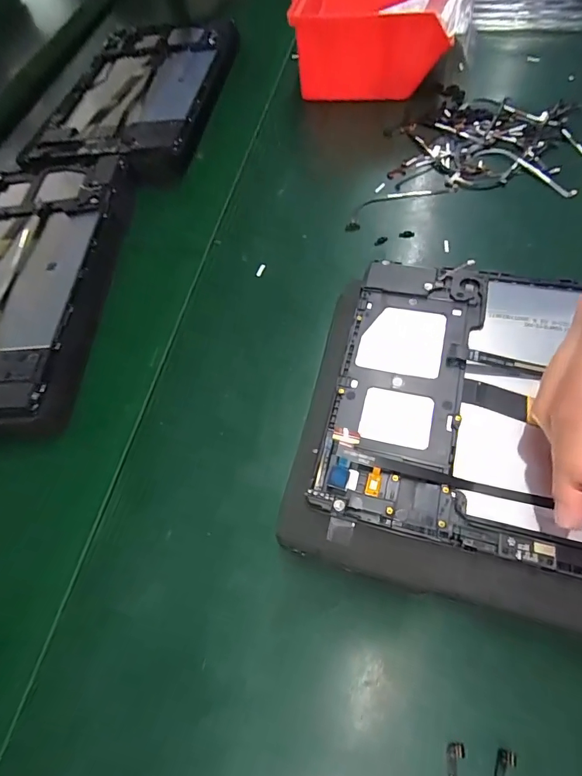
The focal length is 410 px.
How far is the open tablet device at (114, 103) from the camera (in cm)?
41.0
